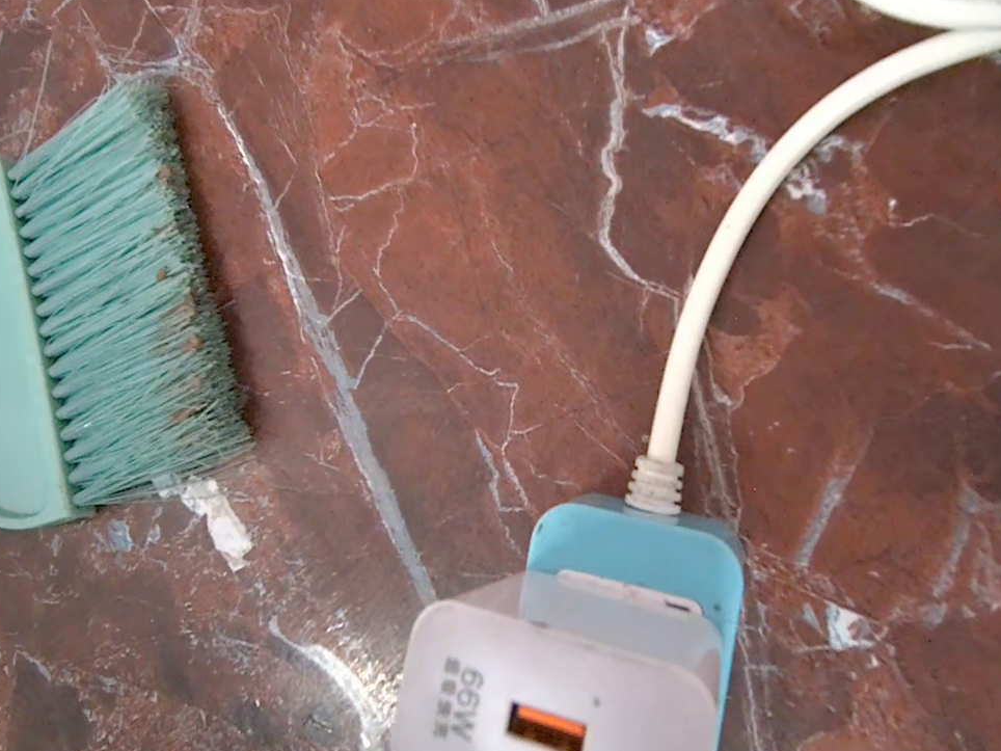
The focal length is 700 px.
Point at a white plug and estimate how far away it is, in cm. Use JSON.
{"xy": [558, 702], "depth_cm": 10.9}
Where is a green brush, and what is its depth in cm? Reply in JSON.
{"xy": [66, 381], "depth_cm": 22.6}
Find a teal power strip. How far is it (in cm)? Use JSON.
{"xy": [599, 537], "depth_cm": 16.0}
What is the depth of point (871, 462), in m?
0.176
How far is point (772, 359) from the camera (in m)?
0.183
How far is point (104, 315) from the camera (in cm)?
22.3
